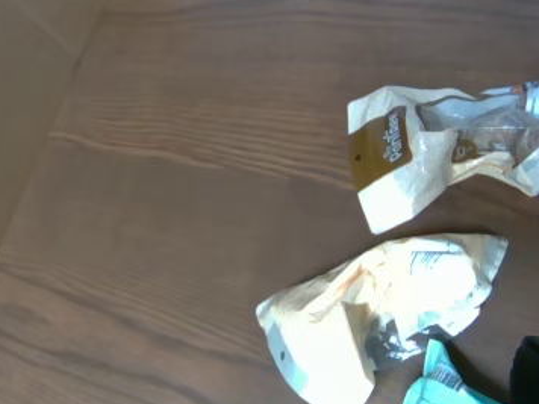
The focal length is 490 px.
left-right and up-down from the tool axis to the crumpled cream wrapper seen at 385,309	right 14.1 centimeters; down 19.0 centimeters
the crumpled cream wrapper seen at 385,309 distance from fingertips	34.8 centimeters
